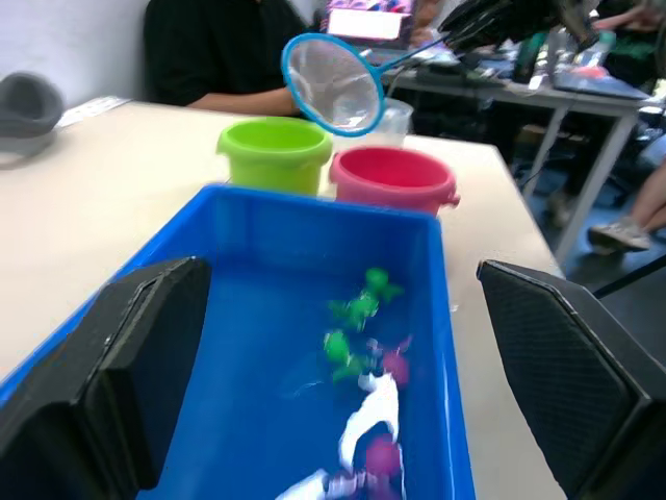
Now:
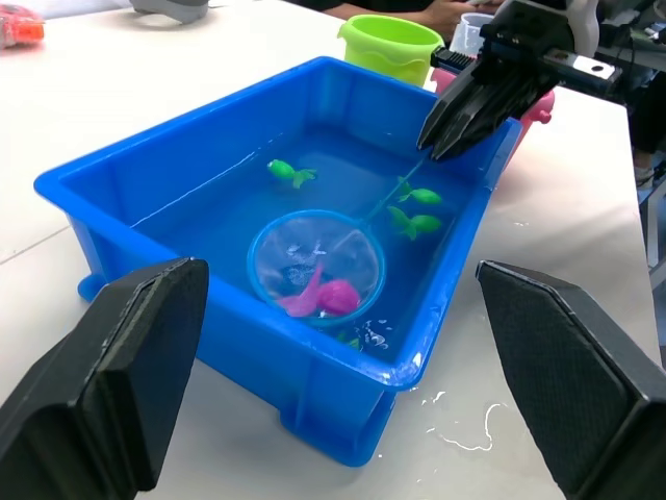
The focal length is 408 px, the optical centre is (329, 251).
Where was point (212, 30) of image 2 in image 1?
[68, 157]
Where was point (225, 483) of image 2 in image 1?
out of view
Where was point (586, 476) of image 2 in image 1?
on the gripper
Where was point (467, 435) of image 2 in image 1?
out of view
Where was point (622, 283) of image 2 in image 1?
hidden
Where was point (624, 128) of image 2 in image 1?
[499, 168]
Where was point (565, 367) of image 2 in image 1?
on the gripper
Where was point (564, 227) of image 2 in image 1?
hidden
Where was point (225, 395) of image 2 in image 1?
out of view
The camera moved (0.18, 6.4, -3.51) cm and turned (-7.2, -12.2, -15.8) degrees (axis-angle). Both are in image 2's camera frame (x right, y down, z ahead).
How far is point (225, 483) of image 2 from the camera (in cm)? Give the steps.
In image 1: out of view, so can't triangulate
Depth by eye ≈ 17.0 cm
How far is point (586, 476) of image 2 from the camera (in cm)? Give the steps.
In image 1: it moves with the camera, so can't triangulate
Depth by eye ≈ 6.3 cm
